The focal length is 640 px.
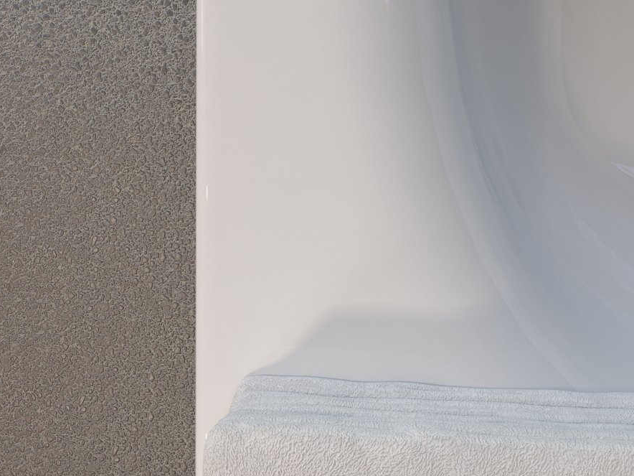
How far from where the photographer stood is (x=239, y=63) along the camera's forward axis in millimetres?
457

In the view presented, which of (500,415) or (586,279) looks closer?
(500,415)

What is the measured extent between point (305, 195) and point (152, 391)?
0.62 metres

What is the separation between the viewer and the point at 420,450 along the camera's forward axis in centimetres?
33

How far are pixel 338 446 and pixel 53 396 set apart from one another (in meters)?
0.77

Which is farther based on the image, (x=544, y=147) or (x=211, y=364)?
(x=544, y=147)

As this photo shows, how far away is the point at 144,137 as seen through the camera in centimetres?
96

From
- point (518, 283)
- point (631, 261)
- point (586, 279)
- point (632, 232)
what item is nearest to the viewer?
point (518, 283)

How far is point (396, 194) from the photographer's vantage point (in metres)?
0.46

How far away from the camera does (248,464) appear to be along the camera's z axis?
1.07 ft

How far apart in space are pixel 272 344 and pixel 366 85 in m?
0.20

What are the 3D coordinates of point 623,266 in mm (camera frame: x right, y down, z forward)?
(373, 35, 771)

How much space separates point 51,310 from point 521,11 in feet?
2.63

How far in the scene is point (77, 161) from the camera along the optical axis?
3.16ft

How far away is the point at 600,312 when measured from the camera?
0.64 m

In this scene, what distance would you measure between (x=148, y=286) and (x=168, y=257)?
0.18ft

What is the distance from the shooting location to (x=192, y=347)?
961mm

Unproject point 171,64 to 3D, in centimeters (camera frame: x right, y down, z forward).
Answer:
(-22, -26, 96)

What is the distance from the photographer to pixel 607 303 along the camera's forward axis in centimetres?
67

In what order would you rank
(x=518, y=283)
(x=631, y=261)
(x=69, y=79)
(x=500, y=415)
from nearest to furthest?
(x=500, y=415)
(x=518, y=283)
(x=631, y=261)
(x=69, y=79)

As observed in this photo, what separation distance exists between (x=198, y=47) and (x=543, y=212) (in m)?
0.48

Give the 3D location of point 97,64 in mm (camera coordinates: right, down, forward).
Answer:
(-332, -263, 965)

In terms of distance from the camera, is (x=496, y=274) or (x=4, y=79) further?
(x=4, y=79)
